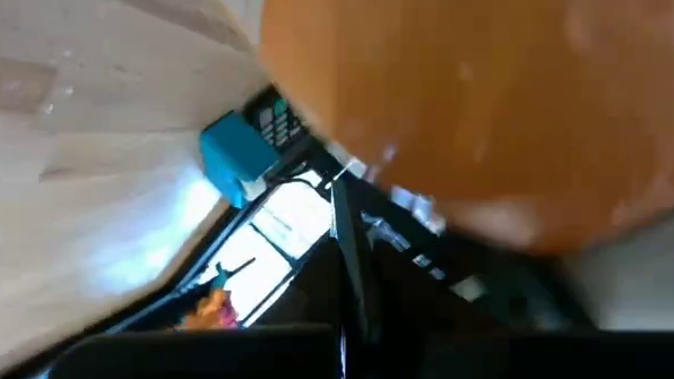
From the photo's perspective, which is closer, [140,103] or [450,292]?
[450,292]

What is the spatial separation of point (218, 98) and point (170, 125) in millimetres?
51

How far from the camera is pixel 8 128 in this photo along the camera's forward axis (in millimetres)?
184

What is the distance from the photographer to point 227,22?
25.7 cm

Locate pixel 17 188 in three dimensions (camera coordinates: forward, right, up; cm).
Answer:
(21.8, -19.6, 0.1)

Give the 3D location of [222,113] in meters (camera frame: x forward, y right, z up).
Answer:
(0.348, -0.110, 0.073)

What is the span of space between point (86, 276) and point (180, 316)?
2.790ft

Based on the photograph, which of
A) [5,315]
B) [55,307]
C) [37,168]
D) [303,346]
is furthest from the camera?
[55,307]

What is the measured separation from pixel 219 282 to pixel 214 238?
744 mm

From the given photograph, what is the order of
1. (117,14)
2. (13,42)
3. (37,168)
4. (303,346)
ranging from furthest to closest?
1. (37,168)
2. (117,14)
3. (13,42)
4. (303,346)

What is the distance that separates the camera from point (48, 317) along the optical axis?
382 millimetres

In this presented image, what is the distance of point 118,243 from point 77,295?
8.7 cm

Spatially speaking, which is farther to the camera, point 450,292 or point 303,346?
point 450,292

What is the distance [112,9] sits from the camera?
18.1 cm

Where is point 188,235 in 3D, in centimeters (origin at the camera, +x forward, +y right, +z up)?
(54.4, -22.4, -7.0)

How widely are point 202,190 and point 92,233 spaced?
5.84 inches

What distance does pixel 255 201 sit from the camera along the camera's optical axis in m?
0.636

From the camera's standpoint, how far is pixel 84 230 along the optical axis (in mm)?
311

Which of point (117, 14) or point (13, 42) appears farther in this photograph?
point (117, 14)

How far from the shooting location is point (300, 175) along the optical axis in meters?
0.556

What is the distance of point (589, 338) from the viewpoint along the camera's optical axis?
0.037 metres

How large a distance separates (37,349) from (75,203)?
28.0cm

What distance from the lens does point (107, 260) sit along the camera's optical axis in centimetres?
39.1
